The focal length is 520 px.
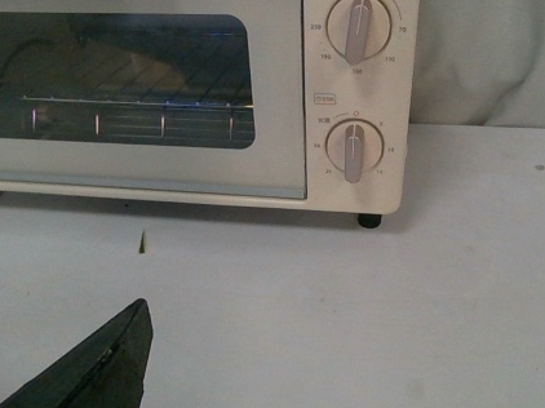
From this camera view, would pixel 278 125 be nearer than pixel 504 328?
No

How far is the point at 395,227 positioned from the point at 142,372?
30.7cm

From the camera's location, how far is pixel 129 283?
34.5 cm

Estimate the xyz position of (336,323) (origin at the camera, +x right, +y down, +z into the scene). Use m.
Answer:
(0.038, 0.071, 0.304)

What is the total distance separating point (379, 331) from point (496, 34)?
327 millimetres

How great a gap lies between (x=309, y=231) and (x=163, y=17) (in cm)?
17.7

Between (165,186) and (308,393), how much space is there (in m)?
0.179

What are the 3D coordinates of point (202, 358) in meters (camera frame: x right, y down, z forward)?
(-0.039, 0.085, 0.288)

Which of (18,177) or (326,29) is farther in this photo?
(18,177)

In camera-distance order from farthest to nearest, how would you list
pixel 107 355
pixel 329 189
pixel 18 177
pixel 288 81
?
1. pixel 18 177
2. pixel 329 189
3. pixel 288 81
4. pixel 107 355

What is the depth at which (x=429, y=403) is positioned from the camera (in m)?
0.253

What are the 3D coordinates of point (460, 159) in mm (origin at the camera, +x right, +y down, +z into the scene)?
(175, -42, 468)

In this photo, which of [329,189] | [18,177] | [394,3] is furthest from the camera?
[18,177]

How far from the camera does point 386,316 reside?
0.306m

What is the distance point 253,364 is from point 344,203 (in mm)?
124

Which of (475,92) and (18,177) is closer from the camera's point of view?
(18,177)

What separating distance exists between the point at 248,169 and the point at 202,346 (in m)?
0.120

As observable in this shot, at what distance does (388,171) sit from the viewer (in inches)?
12.85

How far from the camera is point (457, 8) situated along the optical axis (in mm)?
462

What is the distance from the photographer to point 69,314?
324 millimetres

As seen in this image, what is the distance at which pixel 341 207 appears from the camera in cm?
34.8

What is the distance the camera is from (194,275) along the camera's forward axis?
34.8cm

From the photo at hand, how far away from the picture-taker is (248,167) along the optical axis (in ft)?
1.145
